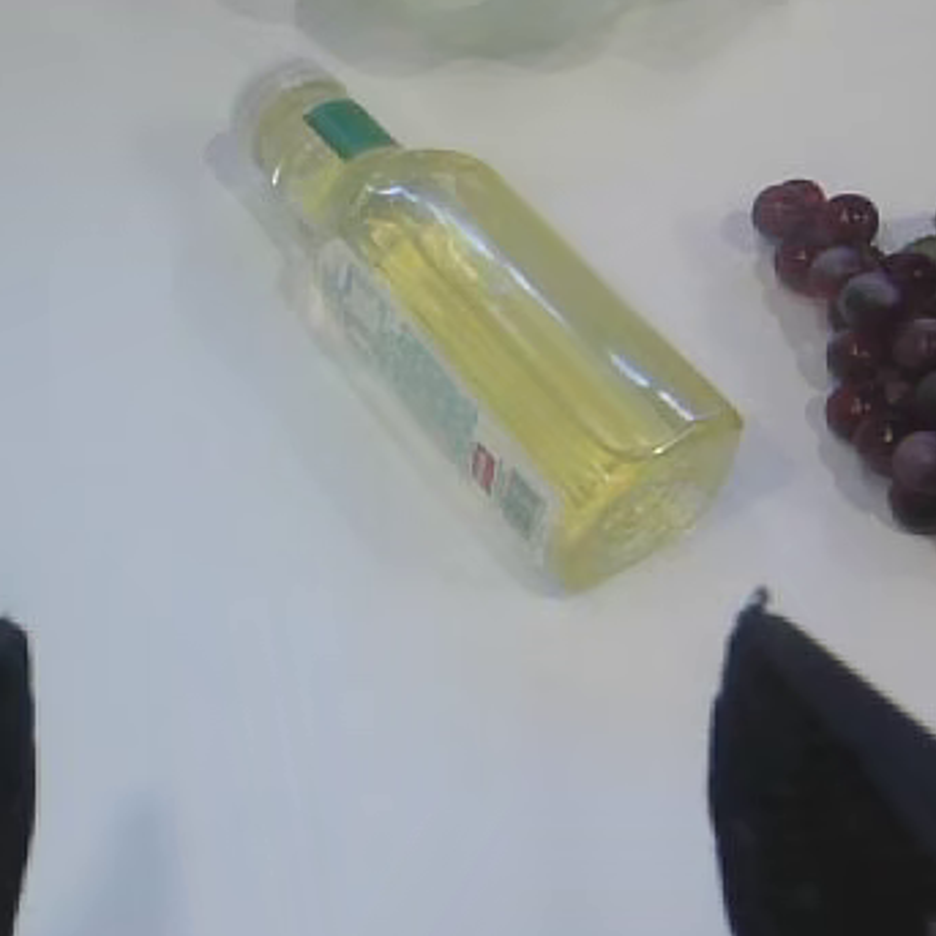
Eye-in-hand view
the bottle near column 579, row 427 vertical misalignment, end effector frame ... Down by 2.9 in
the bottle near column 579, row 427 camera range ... 14.1 in
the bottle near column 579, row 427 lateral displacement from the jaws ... Right by 2.3 in
